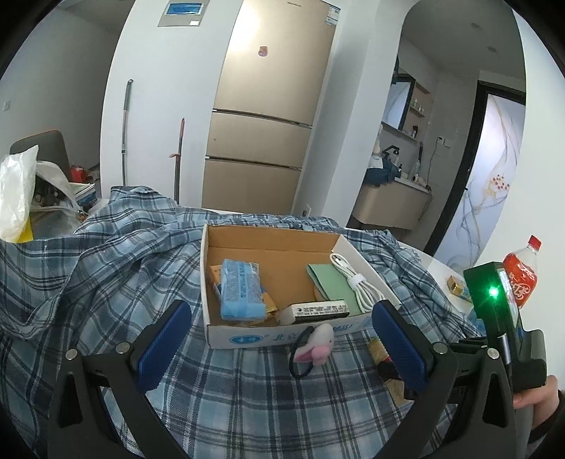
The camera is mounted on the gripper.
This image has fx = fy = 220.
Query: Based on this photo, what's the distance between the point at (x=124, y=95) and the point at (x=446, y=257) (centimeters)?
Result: 297.0
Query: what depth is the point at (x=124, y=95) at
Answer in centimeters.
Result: 97.6
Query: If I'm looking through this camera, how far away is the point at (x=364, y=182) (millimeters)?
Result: 1462
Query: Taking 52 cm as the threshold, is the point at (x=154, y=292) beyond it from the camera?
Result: No.
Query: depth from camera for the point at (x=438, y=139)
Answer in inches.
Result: 62.0
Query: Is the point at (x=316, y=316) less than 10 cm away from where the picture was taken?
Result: No.
